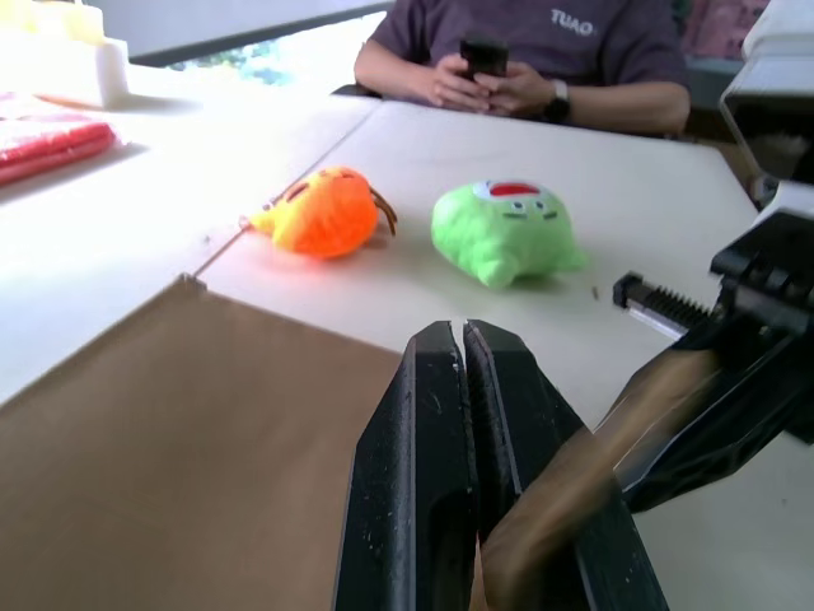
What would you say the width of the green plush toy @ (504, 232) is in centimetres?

Approximately 8.8 cm.

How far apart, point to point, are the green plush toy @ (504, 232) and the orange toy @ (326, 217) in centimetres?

Approximately 11.2 cm.

